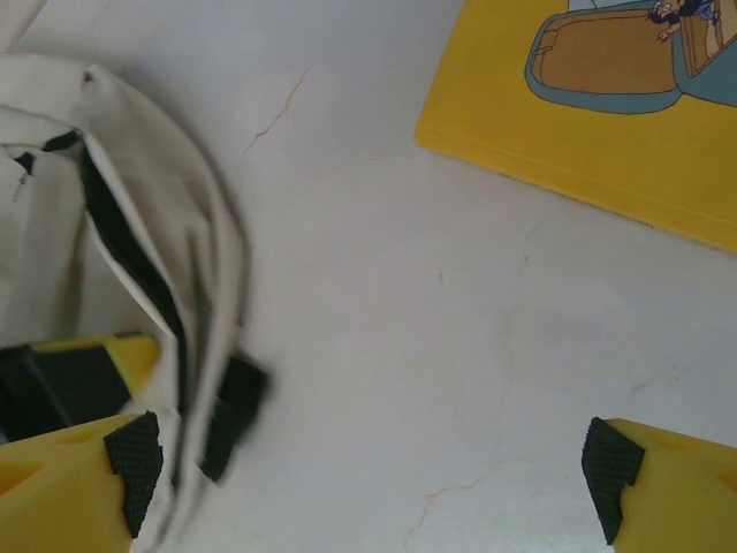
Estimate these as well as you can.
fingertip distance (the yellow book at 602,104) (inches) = 5.4
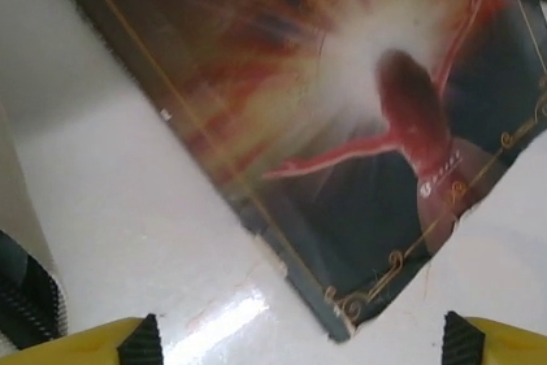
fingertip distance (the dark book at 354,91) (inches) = 4.2
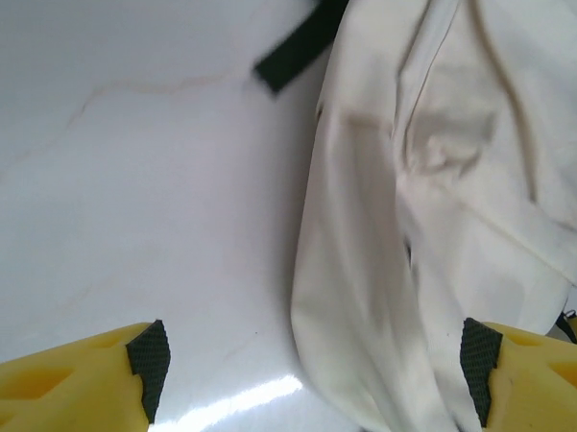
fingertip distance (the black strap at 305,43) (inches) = 8.9
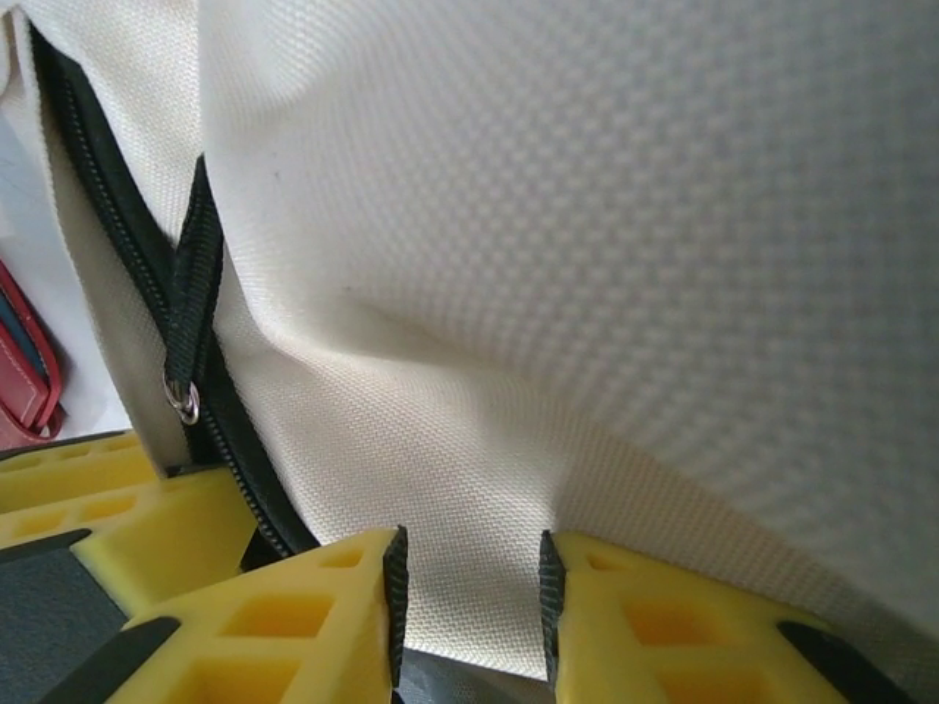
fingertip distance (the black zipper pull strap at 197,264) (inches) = 3.1
